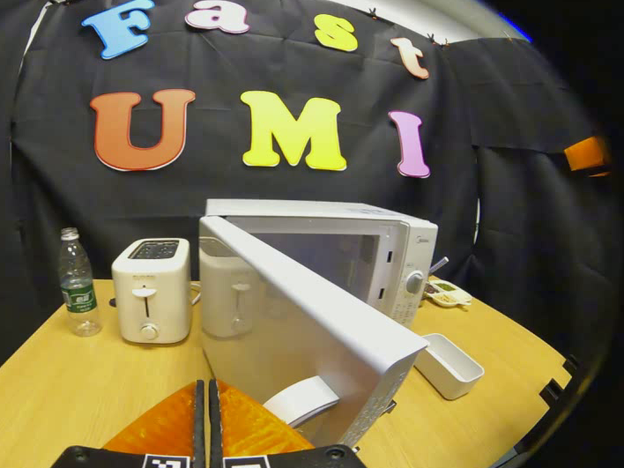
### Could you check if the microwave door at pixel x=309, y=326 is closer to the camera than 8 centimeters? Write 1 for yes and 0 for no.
0

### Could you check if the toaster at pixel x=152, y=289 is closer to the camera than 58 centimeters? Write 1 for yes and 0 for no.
1

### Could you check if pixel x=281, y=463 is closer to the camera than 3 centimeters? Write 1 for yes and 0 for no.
0

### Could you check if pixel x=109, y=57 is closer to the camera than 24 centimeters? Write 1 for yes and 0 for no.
0

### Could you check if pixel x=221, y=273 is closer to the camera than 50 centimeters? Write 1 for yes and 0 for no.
1

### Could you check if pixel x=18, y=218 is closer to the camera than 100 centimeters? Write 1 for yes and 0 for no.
1

